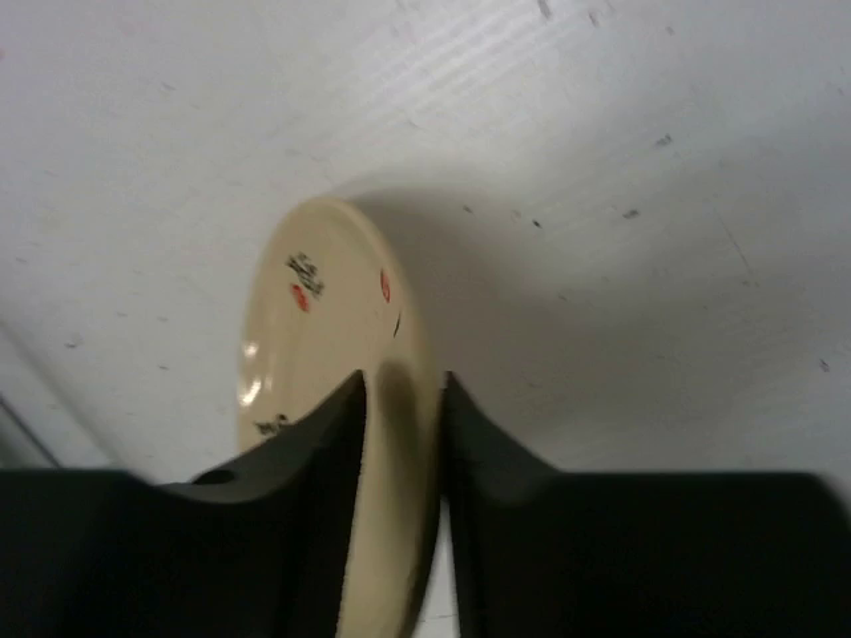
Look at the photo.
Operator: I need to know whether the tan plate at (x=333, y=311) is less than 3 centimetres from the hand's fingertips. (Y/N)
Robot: N
